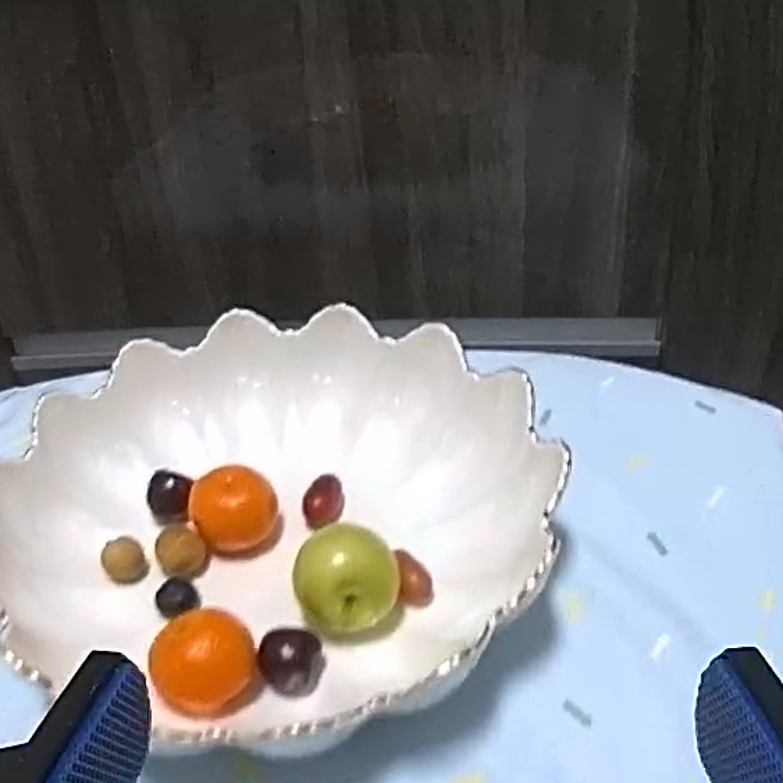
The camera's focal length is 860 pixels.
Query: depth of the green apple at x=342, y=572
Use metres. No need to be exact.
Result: 0.37 metres
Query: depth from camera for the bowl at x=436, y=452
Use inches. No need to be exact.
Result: 18 inches
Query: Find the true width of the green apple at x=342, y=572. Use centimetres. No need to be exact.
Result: 5 centimetres
